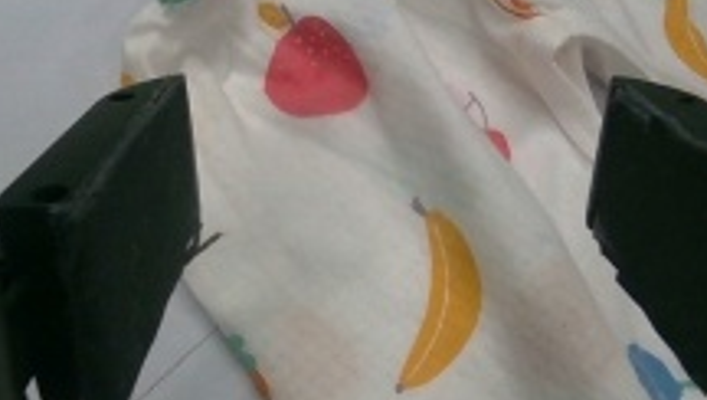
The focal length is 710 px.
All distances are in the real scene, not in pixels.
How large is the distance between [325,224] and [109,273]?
0.098 m

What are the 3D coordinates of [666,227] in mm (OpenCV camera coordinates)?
(41, 4, 94)

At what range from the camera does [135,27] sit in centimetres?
18.6

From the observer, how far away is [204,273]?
161mm

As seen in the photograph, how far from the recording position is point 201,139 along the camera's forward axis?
177 mm

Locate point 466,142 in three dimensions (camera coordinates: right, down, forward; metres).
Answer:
(0.030, -0.015, 0.191)

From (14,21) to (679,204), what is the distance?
162 mm

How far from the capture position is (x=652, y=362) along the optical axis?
0.183 meters

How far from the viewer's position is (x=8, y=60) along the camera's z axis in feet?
0.566

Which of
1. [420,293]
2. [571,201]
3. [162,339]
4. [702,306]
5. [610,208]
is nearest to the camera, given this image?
[702,306]

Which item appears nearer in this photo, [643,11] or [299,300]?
[299,300]

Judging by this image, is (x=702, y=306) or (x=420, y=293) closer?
(x=702, y=306)

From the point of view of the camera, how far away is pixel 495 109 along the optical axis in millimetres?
209

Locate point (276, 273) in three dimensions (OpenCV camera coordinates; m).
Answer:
(-0.018, 0.017, 0.166)

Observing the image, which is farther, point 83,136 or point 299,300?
point 299,300

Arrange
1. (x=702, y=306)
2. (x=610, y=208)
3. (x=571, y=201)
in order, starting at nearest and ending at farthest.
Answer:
1. (x=702, y=306)
2. (x=610, y=208)
3. (x=571, y=201)

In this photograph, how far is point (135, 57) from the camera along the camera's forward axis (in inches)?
7.18

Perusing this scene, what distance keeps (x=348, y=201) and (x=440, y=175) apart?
2.7cm

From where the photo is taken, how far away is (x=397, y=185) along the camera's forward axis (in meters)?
0.186

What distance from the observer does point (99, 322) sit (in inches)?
3.09

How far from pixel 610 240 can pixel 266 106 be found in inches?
4.16

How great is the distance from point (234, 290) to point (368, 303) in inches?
1.26

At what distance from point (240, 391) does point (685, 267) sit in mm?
96
